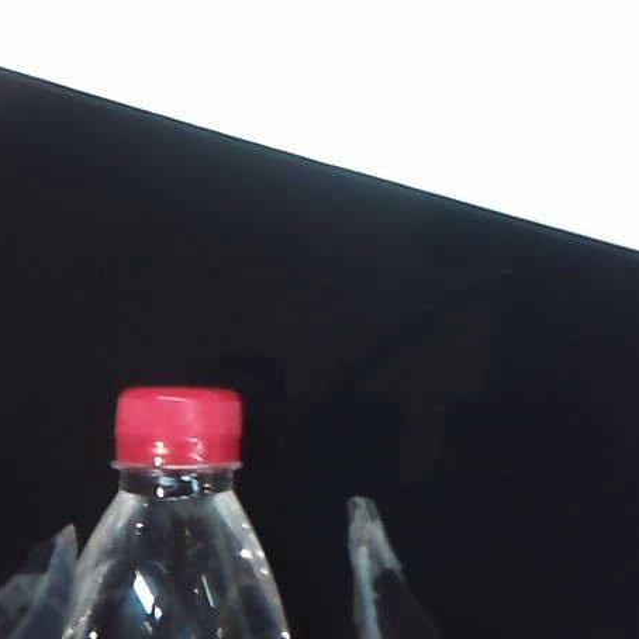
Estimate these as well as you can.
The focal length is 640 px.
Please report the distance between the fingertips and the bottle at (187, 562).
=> 0.065 meters in a straight line.
